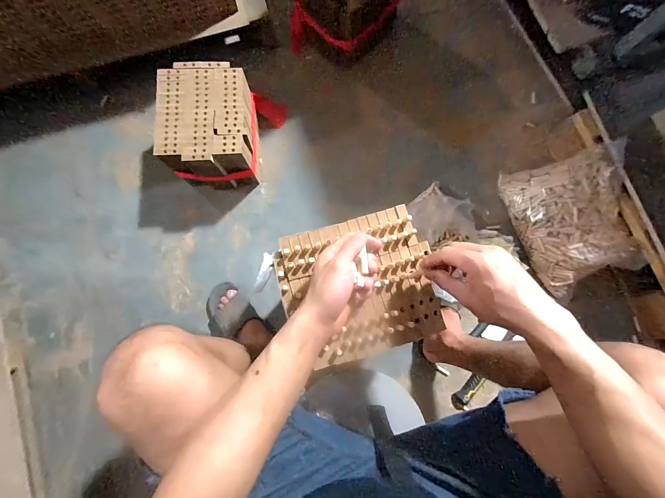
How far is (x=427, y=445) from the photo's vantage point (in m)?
0.418

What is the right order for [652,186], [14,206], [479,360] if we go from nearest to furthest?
1. [479,360]
2. [652,186]
3. [14,206]

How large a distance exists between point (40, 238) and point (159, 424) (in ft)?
2.942

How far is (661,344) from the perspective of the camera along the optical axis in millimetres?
719

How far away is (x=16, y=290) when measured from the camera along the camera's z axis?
79.3 cm

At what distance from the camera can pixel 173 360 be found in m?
0.309

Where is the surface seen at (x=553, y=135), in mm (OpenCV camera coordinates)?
(672, -348, 875)

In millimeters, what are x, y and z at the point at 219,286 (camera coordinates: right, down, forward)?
(-306, 100, 777)

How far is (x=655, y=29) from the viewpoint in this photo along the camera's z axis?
2.194ft

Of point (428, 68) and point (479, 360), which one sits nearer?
point (479, 360)

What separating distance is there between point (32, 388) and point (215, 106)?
2.710 feet

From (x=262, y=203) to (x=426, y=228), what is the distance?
0.482 metres

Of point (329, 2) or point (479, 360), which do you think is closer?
point (479, 360)

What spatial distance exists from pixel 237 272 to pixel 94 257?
44.2cm

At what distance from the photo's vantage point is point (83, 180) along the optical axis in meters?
0.852

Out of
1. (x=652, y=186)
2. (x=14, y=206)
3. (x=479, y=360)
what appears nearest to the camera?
(x=479, y=360)

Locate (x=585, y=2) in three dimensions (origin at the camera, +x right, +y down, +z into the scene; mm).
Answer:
(648, -632, 736)

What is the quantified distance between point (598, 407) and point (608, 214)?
2.340 feet

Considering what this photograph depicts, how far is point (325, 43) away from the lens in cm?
80.4

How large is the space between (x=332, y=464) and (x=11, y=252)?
105.1 centimetres

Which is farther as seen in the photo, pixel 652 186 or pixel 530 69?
pixel 530 69

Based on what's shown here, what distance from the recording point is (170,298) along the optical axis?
30.43 inches

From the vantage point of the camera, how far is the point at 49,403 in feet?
2.389
